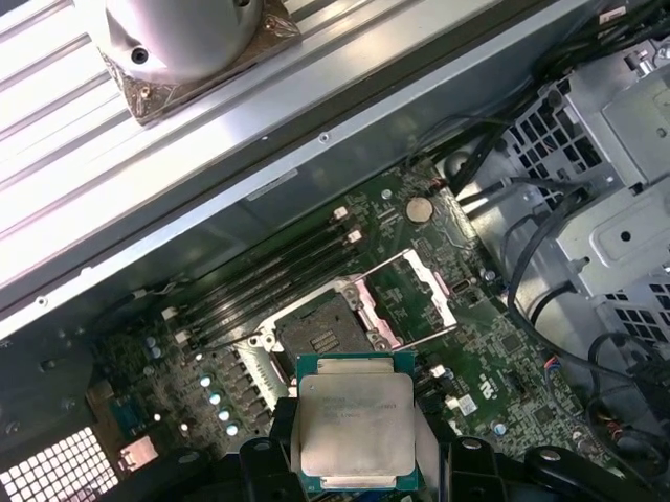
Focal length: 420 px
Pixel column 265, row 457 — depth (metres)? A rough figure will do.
I'd say 0.11 m.
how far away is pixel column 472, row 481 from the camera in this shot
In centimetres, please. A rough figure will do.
It's 10 cm away.
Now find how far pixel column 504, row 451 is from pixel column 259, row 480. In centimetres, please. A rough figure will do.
About 27 cm apart.
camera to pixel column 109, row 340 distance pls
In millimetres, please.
The camera is 320 mm from pixel column 109, row 340.
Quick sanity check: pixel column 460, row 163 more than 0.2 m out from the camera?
Yes
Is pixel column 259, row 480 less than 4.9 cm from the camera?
No
